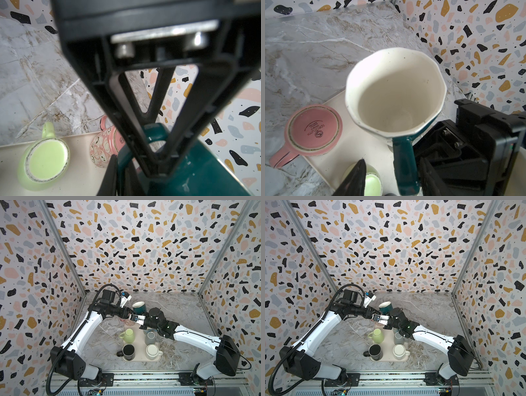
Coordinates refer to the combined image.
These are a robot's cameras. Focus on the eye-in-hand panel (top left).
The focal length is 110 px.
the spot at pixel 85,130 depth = 319 mm.
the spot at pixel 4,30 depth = 299 mm.
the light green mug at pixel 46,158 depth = 157 mm.
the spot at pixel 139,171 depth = 108 mm.
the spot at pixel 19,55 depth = 294 mm.
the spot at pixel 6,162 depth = 189 mm.
